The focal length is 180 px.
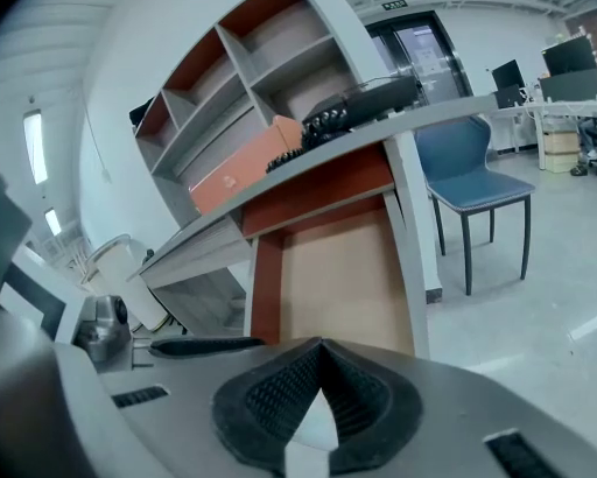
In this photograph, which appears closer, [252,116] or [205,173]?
[252,116]

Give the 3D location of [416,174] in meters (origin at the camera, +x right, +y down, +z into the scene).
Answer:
(0.393, -0.227, 0.493)

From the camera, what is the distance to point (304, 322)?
21.8 cm

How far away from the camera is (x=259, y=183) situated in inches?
5.99

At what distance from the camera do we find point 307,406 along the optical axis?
3.04 inches

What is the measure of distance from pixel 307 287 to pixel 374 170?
0.560 ft

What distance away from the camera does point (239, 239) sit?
25.7cm

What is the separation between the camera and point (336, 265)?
0.226 meters

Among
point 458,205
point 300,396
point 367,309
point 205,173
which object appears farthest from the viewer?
point 205,173

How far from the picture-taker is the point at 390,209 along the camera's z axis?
154 millimetres

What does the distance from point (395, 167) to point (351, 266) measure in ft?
0.418

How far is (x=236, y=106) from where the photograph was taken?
0.533 metres

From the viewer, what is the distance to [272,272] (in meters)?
0.257

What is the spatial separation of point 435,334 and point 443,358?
10.5 centimetres

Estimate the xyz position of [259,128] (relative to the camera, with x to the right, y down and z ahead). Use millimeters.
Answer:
(-143, -382, 559)

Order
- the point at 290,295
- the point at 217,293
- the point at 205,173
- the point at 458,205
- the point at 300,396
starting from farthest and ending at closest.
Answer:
1. the point at 217,293
2. the point at 205,173
3. the point at 458,205
4. the point at 290,295
5. the point at 300,396

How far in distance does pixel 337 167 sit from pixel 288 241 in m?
0.152

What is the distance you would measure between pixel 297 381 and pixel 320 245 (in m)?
0.194

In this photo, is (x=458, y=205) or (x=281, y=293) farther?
(x=458, y=205)

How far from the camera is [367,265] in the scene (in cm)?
20.1

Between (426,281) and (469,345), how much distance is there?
314 millimetres

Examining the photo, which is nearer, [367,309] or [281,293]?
[367,309]

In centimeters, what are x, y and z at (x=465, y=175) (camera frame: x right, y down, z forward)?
(83.3, -34.3, 62.5)
